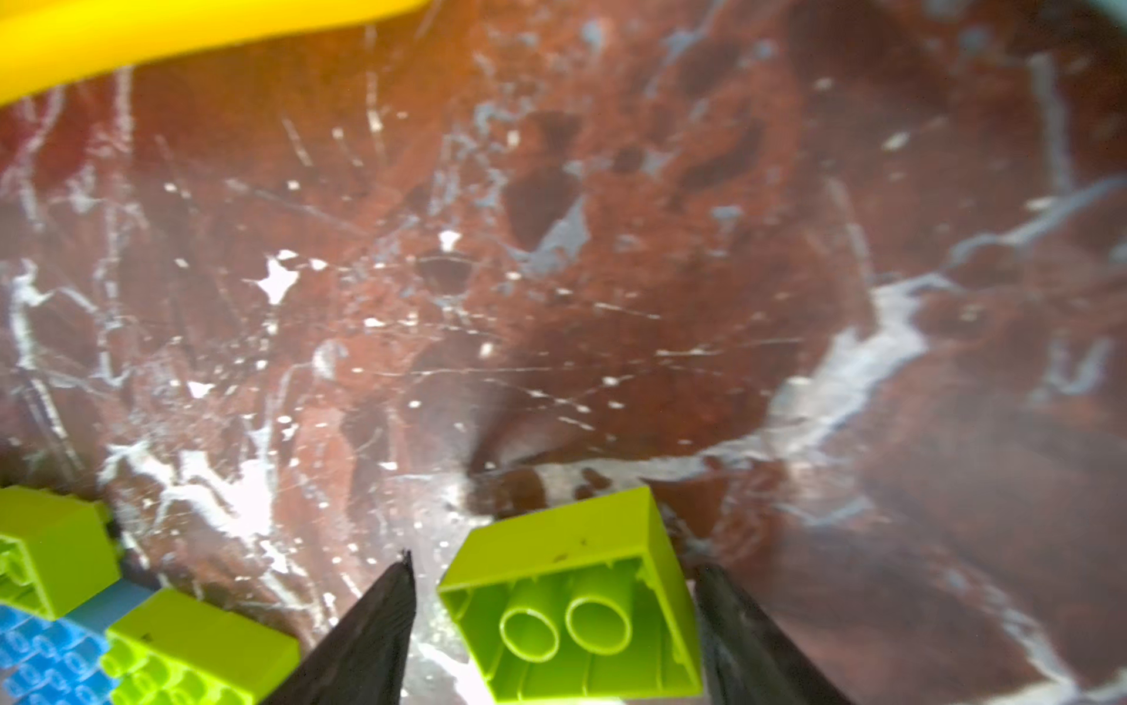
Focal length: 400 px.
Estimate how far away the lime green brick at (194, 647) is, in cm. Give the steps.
True size ≈ 6.8 cm
Edges: (110, 647), (298, 647)
Apparent size = 298 − 110 = 188 px
Distance from the camera = focal length × true size / apparent size = 400 × 6.8 / 188 = 14.5 cm
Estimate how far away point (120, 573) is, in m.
0.17
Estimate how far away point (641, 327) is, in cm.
8.4
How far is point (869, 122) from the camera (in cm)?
6.6
